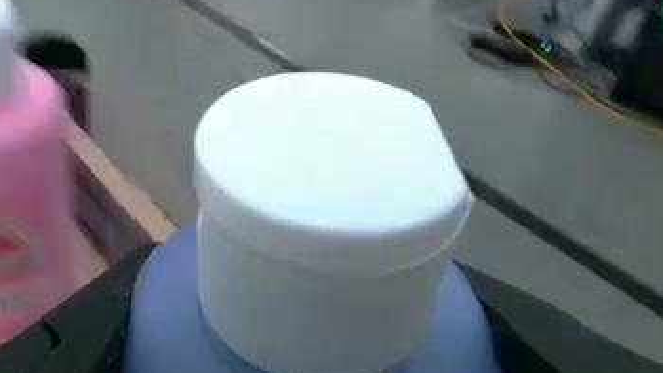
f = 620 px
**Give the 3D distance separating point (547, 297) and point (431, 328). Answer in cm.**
about 158.8 cm

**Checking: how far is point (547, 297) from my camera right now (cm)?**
about 157.0 cm

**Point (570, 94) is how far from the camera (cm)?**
about 241.5 cm

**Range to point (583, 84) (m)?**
about 2.476 m

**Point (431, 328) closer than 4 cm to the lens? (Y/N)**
N

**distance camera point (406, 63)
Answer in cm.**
about 234.6 cm

